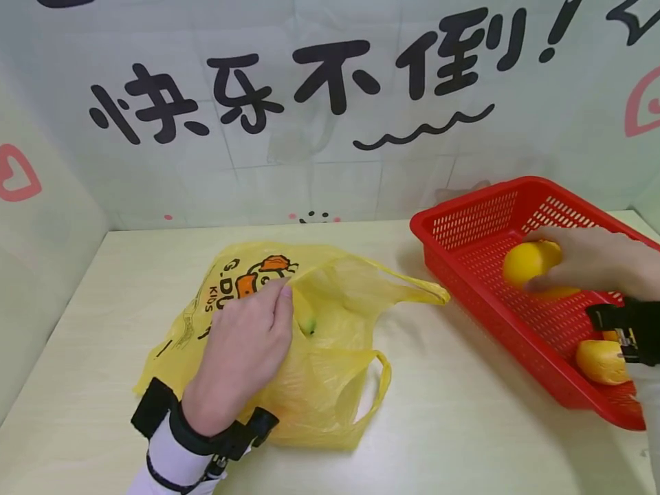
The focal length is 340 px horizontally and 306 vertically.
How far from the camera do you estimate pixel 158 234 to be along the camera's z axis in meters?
0.646

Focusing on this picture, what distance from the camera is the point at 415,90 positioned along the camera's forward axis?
1.500 ft

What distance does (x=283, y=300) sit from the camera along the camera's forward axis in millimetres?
318

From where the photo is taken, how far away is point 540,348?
370 mm

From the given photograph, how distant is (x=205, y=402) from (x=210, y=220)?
0.451 m

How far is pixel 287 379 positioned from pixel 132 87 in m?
0.445

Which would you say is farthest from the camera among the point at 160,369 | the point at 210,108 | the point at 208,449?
the point at 210,108

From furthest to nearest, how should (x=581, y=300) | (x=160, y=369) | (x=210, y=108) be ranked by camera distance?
(x=581, y=300), (x=210, y=108), (x=160, y=369)

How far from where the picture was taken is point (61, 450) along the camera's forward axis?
38.1cm

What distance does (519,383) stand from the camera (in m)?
0.446

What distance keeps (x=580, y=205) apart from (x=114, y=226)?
2.652 feet

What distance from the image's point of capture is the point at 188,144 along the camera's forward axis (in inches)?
20.02

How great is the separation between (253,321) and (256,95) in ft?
1.135

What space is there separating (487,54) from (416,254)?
12.81 inches

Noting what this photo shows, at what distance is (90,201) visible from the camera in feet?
1.851

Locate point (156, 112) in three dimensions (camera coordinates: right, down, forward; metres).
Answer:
(-0.242, -0.207, 0.461)

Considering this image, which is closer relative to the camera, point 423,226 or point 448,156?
point 423,226

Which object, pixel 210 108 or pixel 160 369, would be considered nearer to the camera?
pixel 160 369

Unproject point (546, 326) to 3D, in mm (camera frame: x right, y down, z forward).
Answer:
(311, 126, 508)

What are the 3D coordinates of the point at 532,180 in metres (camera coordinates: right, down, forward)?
(0.320, -0.117, 0.557)

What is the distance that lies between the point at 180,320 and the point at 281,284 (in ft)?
0.685

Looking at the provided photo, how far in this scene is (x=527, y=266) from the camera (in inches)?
16.26
